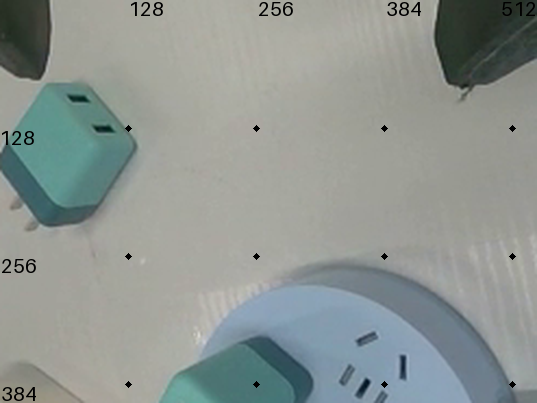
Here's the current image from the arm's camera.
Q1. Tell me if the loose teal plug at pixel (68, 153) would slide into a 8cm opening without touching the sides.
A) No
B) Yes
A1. B)

